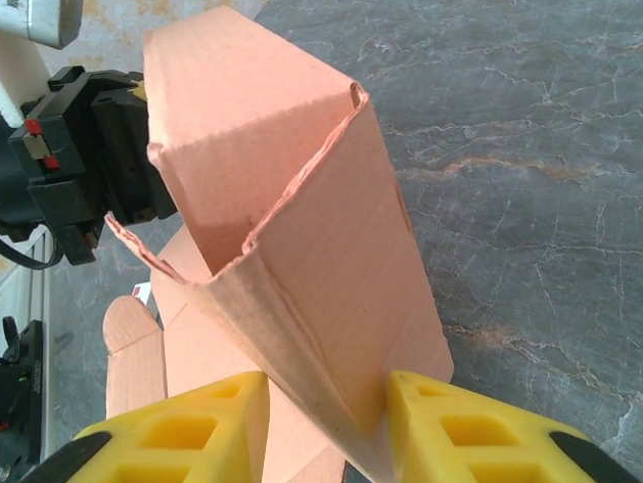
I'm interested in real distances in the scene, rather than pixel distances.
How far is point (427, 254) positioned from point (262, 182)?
0.183m

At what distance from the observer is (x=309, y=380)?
0.255ft

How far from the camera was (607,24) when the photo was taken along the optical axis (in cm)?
24.1

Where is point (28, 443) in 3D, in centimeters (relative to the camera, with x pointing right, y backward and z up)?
(-28.8, -39.4, -19.8)

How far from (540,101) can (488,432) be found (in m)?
0.236

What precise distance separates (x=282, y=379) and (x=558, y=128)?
0.231 m

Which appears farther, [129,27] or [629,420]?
[129,27]

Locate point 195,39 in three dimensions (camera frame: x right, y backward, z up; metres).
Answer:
(-0.042, -0.132, 0.067)

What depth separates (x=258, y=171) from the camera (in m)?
0.077

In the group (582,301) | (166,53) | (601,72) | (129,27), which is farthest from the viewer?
(129,27)

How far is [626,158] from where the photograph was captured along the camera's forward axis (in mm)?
201

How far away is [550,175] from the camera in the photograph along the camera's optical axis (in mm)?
220

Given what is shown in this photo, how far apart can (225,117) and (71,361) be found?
18.33 inches

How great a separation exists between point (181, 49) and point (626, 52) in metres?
0.248

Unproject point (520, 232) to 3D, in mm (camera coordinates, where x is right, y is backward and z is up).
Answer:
(109, -216, 5)

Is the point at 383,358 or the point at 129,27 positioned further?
the point at 129,27

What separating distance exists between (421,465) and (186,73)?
0.331ft

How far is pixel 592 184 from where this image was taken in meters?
0.205

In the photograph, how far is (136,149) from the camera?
0.181 meters

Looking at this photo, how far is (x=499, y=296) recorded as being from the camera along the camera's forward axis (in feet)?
0.684

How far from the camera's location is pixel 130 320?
10.12 inches

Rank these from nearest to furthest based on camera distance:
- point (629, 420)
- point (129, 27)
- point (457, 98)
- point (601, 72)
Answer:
point (629, 420), point (601, 72), point (457, 98), point (129, 27)

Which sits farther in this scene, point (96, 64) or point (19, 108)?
point (96, 64)
